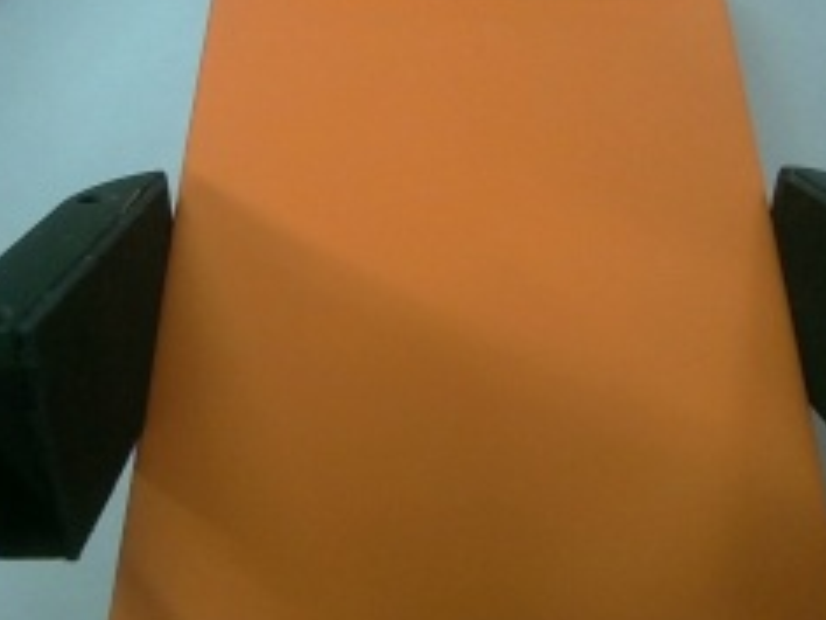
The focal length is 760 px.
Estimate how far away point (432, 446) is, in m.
0.074
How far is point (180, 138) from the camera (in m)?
0.183
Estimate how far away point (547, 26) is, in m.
0.096
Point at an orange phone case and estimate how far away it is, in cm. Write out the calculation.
Location: (463, 267)
Opposite edges: (176, 231), (768, 231)
Apparent size = 768 − 176 = 592 px
Actual size ≈ 6.6 cm
Depth = focal length × actual size ÷ apparent size = 760 × 6.6 ÷ 592 = 8.5 cm
